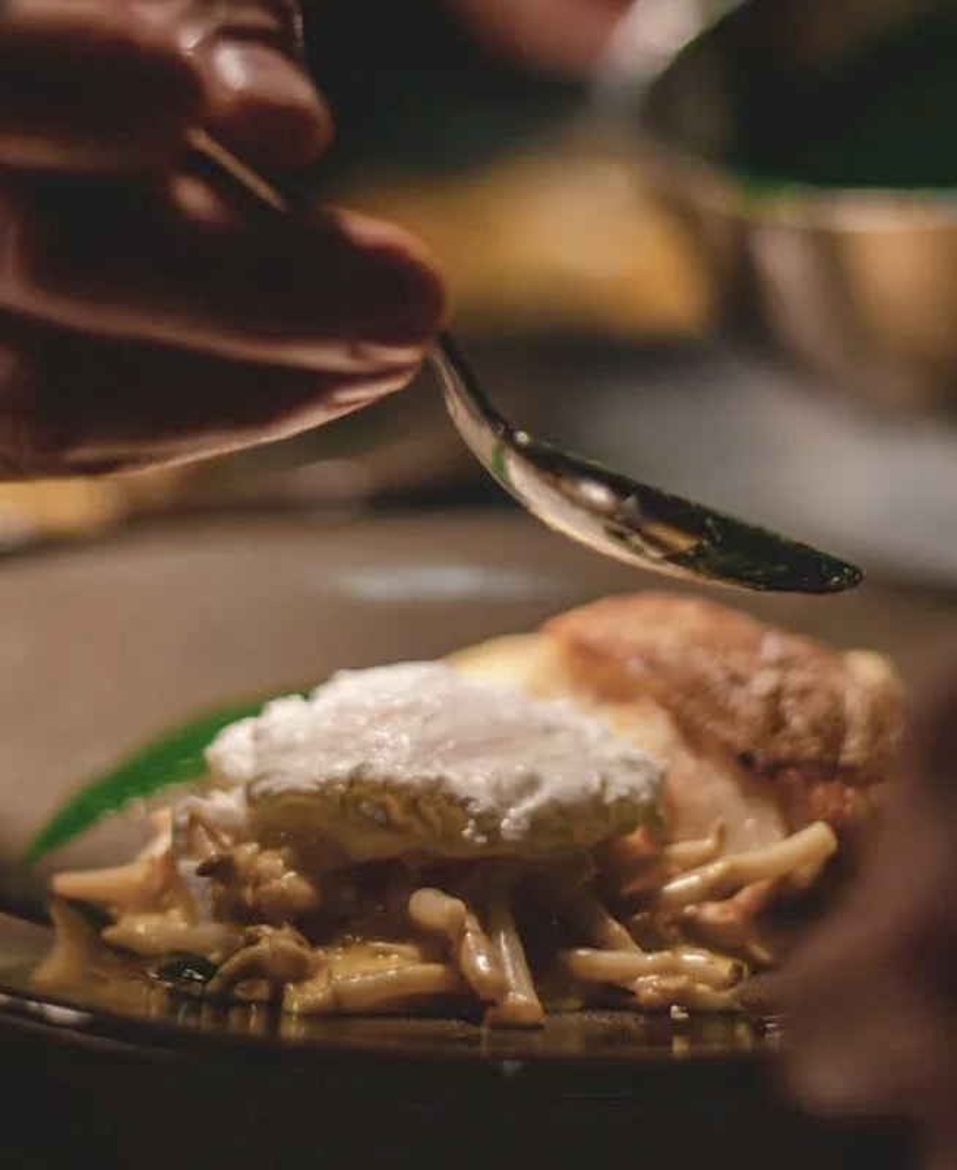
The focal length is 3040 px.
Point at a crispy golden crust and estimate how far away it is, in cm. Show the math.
Pixel: (745, 691)
Endpoints: (561, 614), (894, 755)
Span in pixels = √((894 − 561)² + (755 − 614)²) = 362 px
Actual span ≈ 6.0 cm
Depth = focal length × actual span / span in pixels = 3040 × 6.0 / 362 = 50.4 cm
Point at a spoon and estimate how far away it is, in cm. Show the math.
Pixel: (587, 483)
Endpoints: (189, 161), (845, 588)
Span in pixels = √((845 − 189)² + (588 − 161)²) = 783 px
Actual span ≈ 11.9 cm
Depth = focal length × actual span / span in pixels = 3040 × 11.9 / 783 = 46.2 cm
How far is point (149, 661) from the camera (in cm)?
55.7
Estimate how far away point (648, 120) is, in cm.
73.4
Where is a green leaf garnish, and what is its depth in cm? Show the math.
Pixel: (138, 778)
Endpoints: (24, 854), (267, 699)
Span in pixels = √((267 − 24)² + (854 − 699)²) = 288 px
Actual span ≈ 4.9 cm
Depth = focal length × actual span / span in pixels = 3040 × 4.9 / 288 = 51.7 cm
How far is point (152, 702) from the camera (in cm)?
54.4
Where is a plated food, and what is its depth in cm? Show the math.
Pixel: (509, 825)
Endpoints: (59, 925), (896, 737)
Span in pixels = √((896 − 59)² + (925 − 737)²) = 858 px
Actual span ≈ 13.1 cm
Depth = focal length × actual span / span in pixels = 3040 × 13.1 / 858 = 46.4 cm
